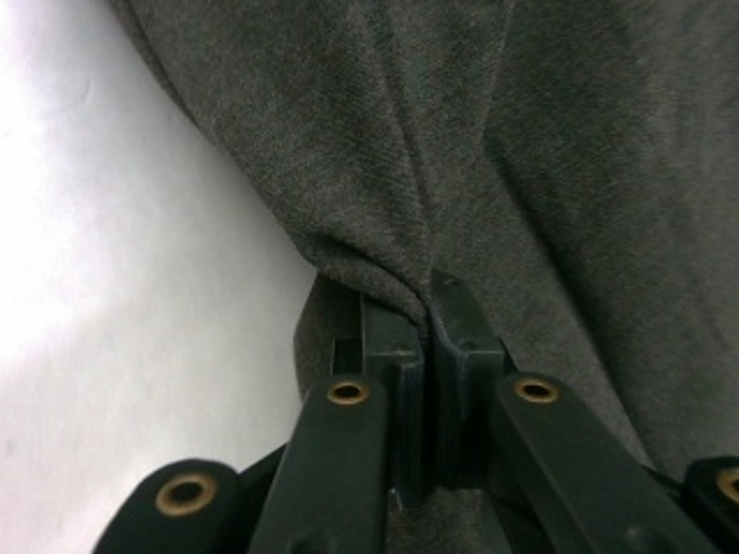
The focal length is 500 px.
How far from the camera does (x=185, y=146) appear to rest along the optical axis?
0.16 meters

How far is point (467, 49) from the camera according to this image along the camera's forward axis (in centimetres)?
11.9

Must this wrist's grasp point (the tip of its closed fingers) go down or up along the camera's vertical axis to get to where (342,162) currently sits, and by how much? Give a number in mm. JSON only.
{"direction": "up", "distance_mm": 29}

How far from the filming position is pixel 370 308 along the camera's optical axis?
9.5 centimetres

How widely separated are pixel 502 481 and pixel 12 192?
14.1 cm

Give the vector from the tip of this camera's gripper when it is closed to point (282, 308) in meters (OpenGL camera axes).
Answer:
(-0.036, -0.002, -0.041)

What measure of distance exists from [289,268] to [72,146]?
7.2 centimetres

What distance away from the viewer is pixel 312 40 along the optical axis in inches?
3.66

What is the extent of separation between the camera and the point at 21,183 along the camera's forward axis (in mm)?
136

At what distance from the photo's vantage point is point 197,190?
15.5 centimetres

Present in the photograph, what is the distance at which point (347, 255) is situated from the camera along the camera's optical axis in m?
0.10

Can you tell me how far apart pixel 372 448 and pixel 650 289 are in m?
0.15

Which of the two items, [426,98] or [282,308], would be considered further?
[282,308]

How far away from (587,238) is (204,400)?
0.14m

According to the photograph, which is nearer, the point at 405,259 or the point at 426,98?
the point at 405,259

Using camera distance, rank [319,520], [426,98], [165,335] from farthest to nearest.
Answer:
[165,335] → [426,98] → [319,520]

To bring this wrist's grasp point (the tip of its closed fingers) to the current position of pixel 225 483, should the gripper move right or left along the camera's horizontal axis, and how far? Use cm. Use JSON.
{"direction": "left", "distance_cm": 2.6}

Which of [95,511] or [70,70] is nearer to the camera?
[95,511]

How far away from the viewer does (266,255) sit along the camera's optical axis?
0.16 meters

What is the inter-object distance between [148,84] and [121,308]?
0.07 meters

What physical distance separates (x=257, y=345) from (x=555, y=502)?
0.356ft

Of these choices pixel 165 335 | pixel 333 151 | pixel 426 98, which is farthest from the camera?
pixel 165 335

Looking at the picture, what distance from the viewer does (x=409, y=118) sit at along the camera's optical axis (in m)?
0.11

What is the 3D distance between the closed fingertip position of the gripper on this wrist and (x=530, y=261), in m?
0.08

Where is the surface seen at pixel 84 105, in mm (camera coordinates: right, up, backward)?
(-85, 51, -149)

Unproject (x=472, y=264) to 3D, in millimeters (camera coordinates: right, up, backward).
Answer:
(33, 4, -163)

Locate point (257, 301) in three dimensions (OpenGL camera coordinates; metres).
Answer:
(-0.034, -0.007, -0.152)
